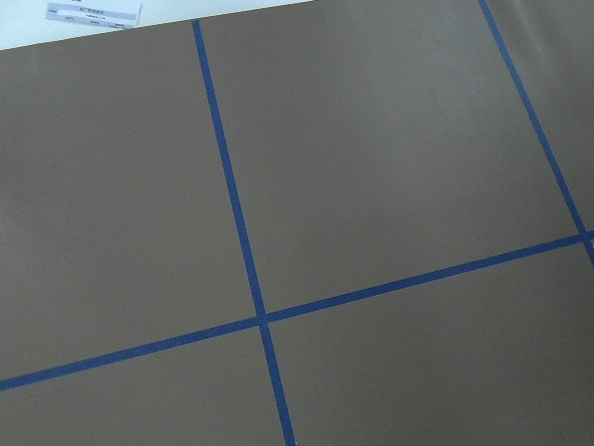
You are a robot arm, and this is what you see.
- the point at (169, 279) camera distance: 52.3cm
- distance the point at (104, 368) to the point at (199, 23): 44.3cm
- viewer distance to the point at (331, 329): 51.8cm
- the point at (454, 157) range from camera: 58.5cm
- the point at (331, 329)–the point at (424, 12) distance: 45.4cm
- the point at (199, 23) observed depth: 61.8cm
